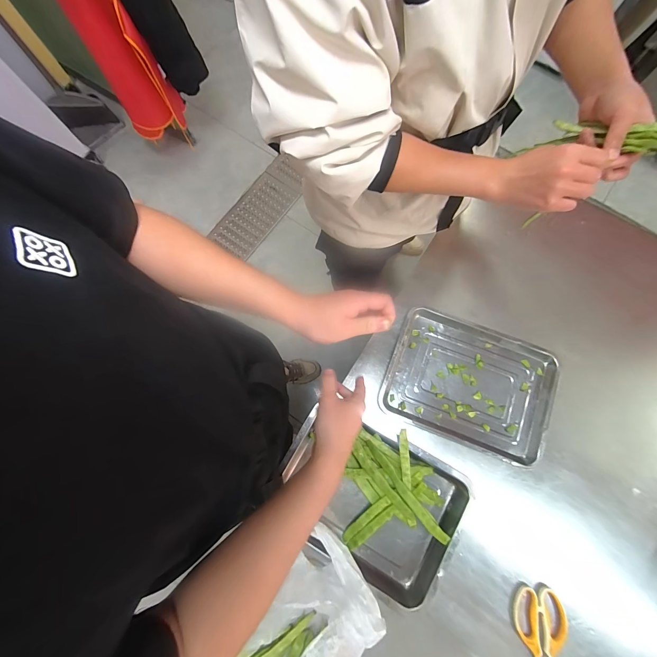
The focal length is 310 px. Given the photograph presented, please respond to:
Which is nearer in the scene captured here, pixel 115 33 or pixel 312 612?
pixel 312 612

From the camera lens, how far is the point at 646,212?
1.89 m

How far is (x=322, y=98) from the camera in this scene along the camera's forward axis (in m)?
0.36

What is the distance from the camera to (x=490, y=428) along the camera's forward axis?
66.4 cm

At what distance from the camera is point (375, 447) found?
0.63 meters

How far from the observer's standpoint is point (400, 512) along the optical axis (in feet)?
2.01

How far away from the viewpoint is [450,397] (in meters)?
0.69

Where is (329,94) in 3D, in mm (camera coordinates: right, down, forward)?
(1, -257, 345)

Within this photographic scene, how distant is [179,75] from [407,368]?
5.197 feet

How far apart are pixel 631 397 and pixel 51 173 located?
3.446 ft

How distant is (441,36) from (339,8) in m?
0.11

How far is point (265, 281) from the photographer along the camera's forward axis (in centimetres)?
40.7

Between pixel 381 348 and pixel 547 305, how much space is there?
41.9 cm

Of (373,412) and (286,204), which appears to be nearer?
(373,412)

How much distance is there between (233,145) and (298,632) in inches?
83.64

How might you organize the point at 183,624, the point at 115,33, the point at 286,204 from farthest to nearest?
the point at 286,204 > the point at 115,33 > the point at 183,624

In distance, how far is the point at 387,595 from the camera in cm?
57.6

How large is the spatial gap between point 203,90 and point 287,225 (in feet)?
3.83

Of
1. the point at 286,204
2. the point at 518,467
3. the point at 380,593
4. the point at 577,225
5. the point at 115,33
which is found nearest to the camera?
the point at 380,593

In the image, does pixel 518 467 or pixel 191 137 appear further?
pixel 191 137

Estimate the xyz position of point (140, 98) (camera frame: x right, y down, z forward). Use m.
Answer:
(-0.830, -1.017, 1.384)

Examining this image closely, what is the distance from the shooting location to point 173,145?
5.895 ft

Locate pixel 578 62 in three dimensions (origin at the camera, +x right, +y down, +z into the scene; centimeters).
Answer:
(36.2, -38.5, 45.3)
